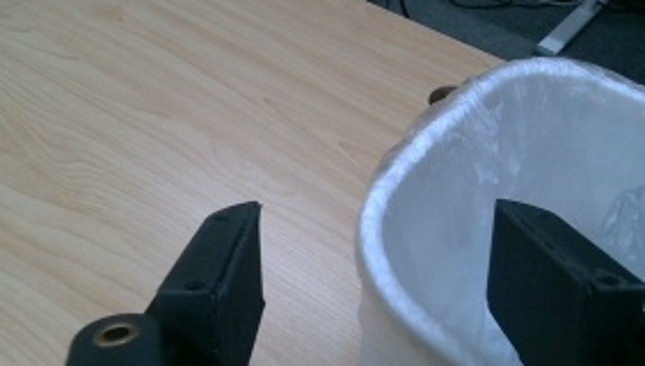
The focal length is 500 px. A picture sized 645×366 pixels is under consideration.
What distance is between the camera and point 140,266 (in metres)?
0.291

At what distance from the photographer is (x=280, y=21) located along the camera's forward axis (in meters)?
0.473

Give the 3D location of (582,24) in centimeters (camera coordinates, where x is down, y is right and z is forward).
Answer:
(-53.8, 88.0, 168.2)

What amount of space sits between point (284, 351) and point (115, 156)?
186mm

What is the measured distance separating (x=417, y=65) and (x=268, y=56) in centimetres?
12.9

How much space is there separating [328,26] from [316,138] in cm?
15.3

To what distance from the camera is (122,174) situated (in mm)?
338

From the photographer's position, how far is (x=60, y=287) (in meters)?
0.280

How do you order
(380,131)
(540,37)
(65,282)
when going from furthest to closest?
(540,37) → (380,131) → (65,282)

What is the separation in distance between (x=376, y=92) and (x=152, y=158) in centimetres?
18.3

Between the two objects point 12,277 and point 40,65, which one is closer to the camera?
point 12,277

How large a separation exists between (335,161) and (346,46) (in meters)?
0.143

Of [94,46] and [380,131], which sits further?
[94,46]

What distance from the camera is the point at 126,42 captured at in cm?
43.9

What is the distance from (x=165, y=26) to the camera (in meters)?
0.458

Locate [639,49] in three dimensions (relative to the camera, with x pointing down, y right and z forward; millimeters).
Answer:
(-443, 1051, 1635)

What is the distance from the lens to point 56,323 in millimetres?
266

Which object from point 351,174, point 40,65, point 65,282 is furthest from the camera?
point 40,65

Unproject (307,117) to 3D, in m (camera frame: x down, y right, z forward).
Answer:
(-0.050, -0.011, 0.385)

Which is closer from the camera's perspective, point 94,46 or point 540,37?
point 94,46

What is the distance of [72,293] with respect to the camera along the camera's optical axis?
278 mm

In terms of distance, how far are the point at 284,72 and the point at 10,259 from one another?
9.53 inches

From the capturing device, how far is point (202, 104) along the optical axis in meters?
0.390
